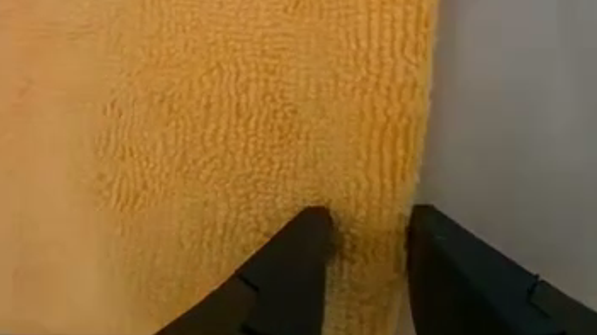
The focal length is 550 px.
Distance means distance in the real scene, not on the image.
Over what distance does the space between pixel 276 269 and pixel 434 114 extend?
0.047 m

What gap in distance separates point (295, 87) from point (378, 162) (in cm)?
2.3

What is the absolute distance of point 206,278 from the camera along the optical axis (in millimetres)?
118

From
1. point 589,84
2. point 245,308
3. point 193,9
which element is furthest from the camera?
point 193,9

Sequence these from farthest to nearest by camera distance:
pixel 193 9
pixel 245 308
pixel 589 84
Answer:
1. pixel 193 9
2. pixel 589 84
3. pixel 245 308

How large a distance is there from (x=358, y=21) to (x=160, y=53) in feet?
0.144

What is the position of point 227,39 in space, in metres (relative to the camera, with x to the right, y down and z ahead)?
(-0.015, -0.027, 0.115)

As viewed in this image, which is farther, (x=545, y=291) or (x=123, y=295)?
(x=123, y=295)

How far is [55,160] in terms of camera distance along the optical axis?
129 mm

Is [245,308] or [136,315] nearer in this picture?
[245,308]

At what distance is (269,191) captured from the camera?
0.113m

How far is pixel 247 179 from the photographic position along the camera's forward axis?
11.4cm

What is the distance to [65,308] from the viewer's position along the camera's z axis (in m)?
0.128

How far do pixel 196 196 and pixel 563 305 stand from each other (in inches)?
2.95

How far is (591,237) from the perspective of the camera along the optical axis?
0.098 m

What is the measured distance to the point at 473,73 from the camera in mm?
103

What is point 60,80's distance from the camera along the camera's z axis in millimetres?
128

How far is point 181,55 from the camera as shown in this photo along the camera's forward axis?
118 millimetres

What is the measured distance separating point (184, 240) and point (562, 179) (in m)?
0.076

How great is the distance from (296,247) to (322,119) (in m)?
0.033

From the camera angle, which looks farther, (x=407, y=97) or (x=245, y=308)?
(x=407, y=97)

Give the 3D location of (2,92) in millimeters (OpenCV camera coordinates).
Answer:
(-71, -18, 133)

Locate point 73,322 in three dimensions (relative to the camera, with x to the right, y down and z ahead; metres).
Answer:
(-0.051, 0.035, 0.128)
